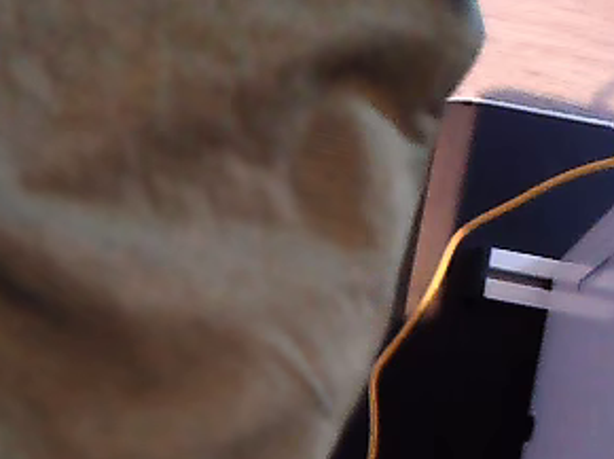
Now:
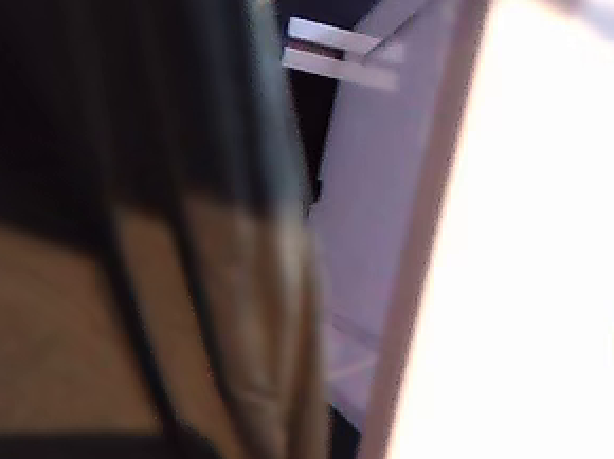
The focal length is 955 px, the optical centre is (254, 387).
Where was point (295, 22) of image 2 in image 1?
[496, 253]
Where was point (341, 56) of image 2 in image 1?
[550, 285]
